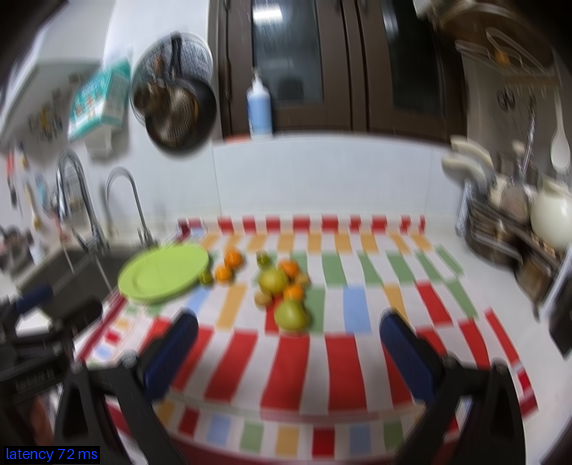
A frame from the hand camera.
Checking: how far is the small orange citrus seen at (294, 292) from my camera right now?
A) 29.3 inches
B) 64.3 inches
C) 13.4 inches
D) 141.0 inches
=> C
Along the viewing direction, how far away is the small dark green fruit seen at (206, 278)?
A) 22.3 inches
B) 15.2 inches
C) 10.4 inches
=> B
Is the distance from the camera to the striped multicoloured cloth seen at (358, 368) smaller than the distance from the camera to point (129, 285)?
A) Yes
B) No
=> A
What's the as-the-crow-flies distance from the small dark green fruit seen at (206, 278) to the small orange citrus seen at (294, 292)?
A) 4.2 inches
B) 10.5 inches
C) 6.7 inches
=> C
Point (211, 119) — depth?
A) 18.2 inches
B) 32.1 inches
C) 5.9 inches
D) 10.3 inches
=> A
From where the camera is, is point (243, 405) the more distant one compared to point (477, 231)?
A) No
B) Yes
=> A
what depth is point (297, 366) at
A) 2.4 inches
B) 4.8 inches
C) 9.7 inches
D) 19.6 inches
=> C
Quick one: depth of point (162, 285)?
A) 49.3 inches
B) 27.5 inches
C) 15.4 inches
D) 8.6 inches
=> C
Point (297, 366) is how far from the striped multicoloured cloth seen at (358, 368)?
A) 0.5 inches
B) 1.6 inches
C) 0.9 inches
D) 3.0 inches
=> D
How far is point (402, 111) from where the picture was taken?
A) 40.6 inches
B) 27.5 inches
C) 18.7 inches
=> C
